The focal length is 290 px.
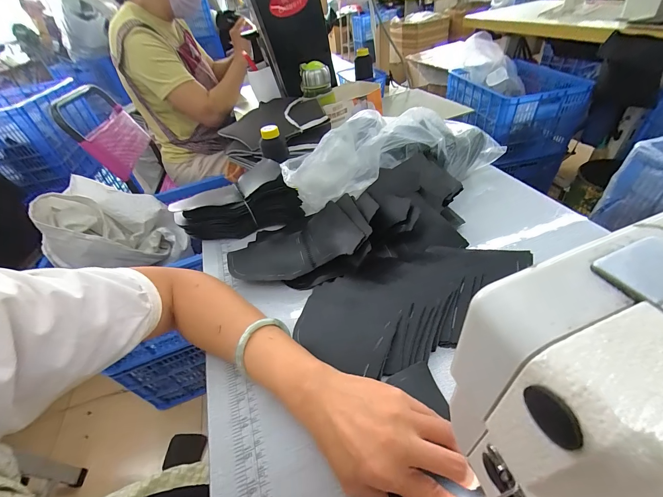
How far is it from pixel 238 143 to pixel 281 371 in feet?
1.560

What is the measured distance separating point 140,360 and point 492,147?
100.3cm

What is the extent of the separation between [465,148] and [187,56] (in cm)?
96.6

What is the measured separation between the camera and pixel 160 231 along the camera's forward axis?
0.878m

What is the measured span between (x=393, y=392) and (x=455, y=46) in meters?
2.181

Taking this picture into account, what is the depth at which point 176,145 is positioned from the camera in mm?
1016

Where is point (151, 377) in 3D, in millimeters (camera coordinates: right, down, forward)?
(-547, 392, 880)

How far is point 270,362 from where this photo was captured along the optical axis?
264mm

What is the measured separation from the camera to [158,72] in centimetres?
85.7

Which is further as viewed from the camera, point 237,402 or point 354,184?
point 354,184

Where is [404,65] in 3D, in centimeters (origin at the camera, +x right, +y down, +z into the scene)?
(40.7, -102.4, 161.5)

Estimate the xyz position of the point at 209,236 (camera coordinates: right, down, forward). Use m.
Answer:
(-0.200, -0.020, 0.472)

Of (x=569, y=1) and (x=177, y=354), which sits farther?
(x=569, y=1)

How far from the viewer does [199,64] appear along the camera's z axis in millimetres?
992

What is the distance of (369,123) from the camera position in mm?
377

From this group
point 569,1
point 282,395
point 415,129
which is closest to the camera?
point 282,395

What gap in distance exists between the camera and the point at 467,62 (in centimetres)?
148.5

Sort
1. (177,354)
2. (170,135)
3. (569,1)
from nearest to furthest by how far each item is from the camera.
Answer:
1. (177,354)
2. (170,135)
3. (569,1)

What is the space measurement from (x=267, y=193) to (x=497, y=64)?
156.8cm

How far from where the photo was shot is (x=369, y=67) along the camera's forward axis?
756 mm

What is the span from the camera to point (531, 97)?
115.4 centimetres

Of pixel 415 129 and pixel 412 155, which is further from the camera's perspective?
pixel 412 155

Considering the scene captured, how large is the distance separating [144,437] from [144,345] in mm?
452
